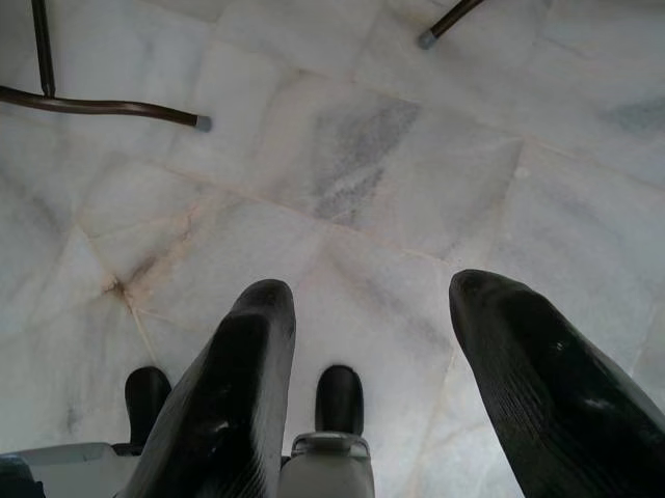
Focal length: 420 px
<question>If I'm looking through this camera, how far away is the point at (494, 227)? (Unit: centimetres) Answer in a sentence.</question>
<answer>In camera coordinates, the point at (494, 227) has a depth of 68.5 cm.</answer>
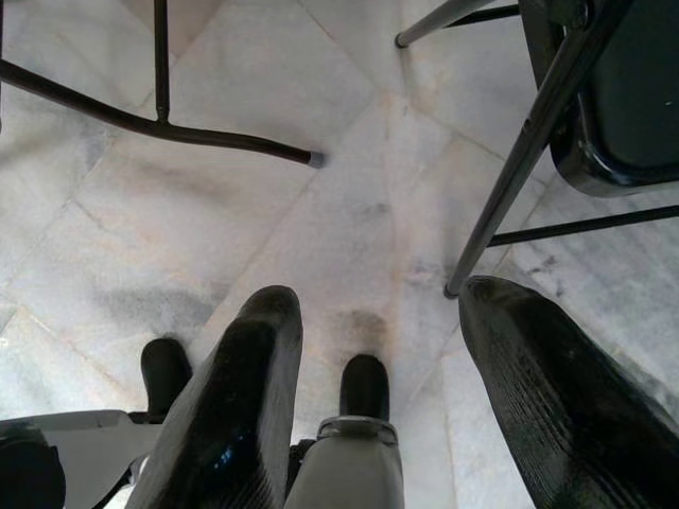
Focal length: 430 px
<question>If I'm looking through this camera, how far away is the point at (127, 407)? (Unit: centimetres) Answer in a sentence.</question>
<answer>In camera coordinates, the point at (127, 407) has a depth of 66.1 cm.</answer>
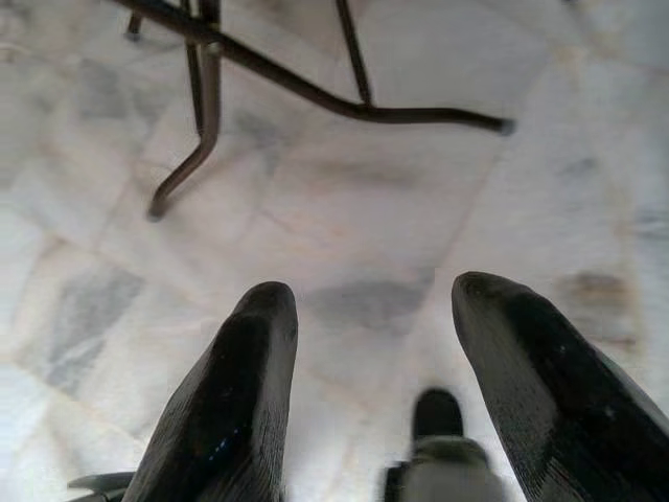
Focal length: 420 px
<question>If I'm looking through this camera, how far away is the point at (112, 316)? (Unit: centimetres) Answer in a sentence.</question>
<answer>In camera coordinates, the point at (112, 316) has a depth of 77.6 cm.</answer>
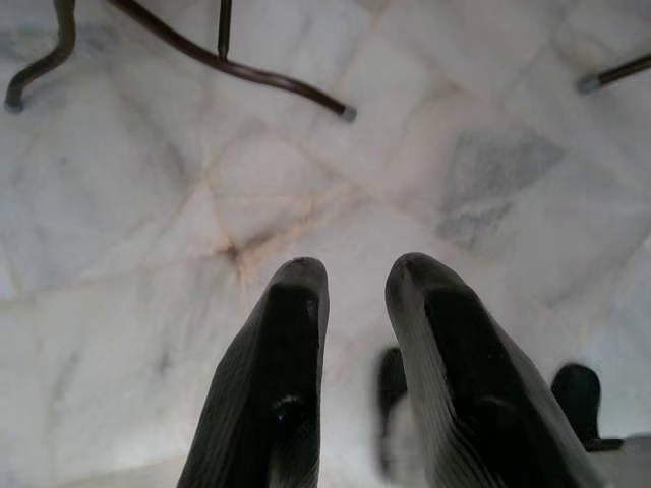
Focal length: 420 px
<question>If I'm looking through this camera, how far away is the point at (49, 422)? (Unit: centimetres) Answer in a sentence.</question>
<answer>In camera coordinates, the point at (49, 422) has a depth of 69.3 cm.</answer>
